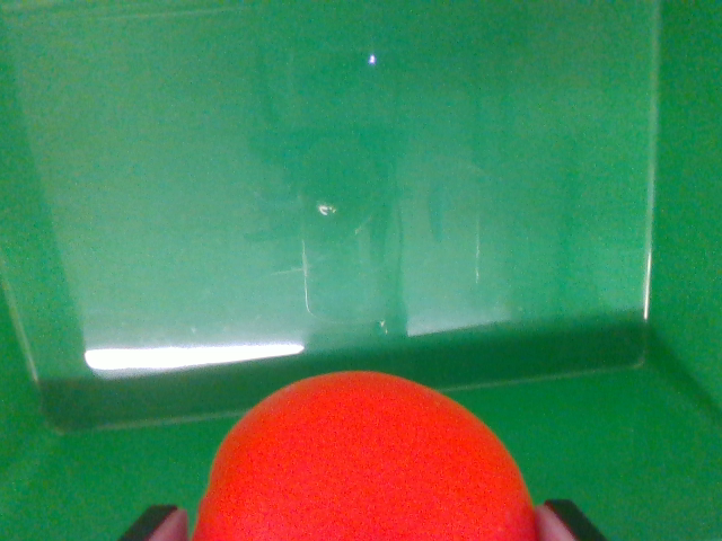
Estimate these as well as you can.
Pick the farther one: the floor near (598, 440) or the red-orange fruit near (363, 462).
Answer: The floor.
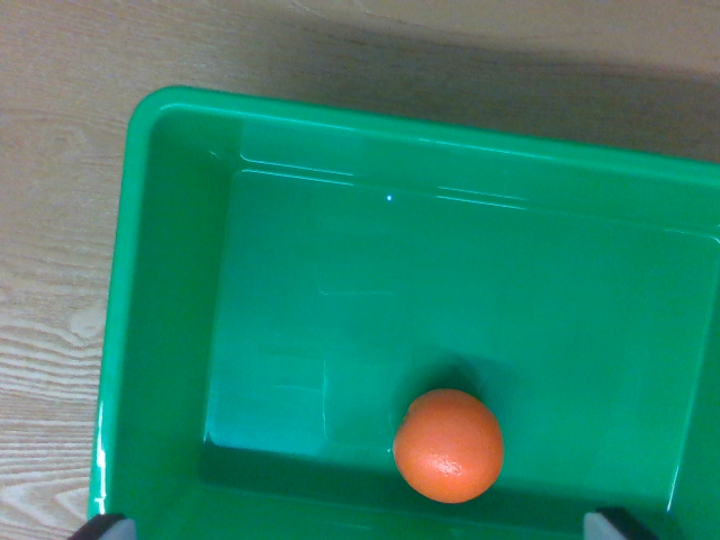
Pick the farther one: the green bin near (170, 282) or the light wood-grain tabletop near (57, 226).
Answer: The light wood-grain tabletop.
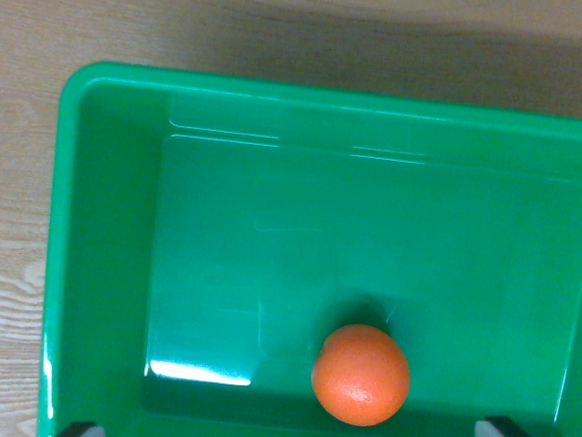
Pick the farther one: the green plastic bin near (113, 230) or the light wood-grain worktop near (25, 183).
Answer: The light wood-grain worktop.
